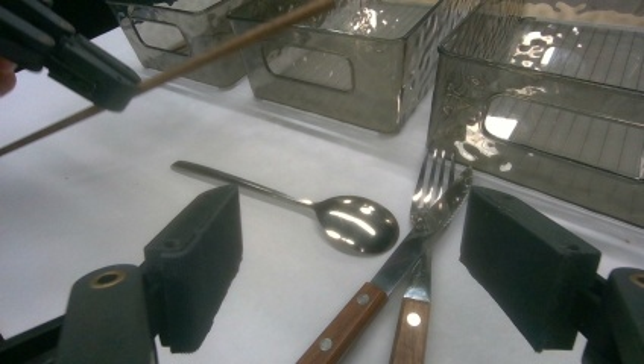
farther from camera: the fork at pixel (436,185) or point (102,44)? Point (102,44).
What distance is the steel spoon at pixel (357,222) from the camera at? Approximately 20.5cm.
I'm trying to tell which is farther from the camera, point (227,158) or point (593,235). Point (227,158).
